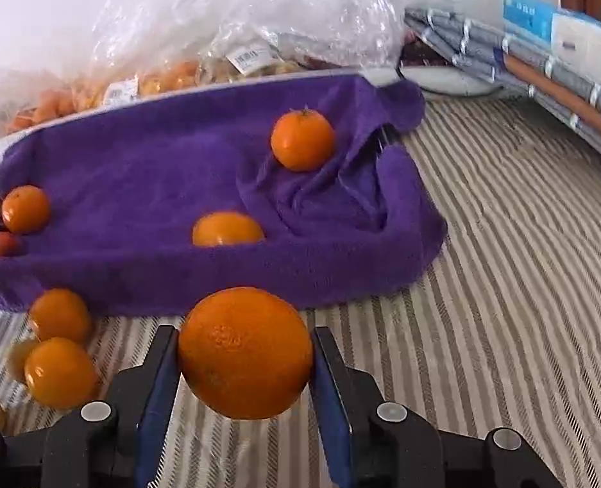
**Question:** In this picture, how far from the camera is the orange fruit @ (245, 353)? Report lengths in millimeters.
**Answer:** ~100mm.

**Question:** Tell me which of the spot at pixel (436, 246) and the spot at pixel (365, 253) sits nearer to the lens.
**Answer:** The spot at pixel (365, 253).

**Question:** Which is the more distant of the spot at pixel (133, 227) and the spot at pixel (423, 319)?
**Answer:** The spot at pixel (133, 227).

